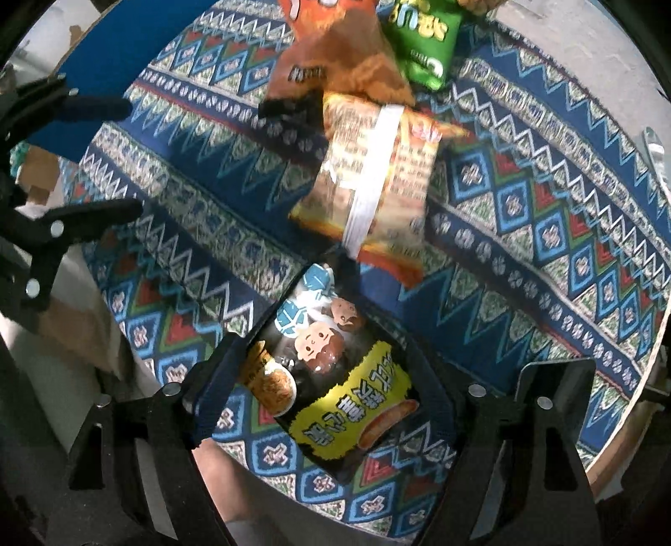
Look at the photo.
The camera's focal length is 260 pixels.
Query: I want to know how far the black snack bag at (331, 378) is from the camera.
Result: Roughly 9.8 centimetres from the viewpoint.
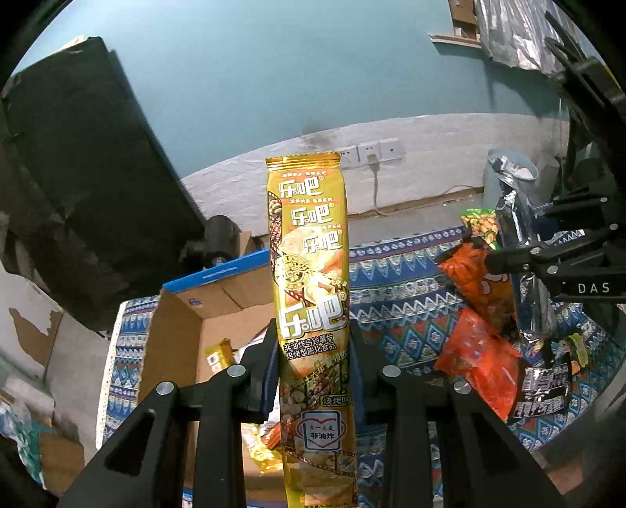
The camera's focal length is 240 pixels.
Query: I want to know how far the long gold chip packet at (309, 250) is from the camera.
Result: Roughly 11.0 centimetres from the viewpoint.
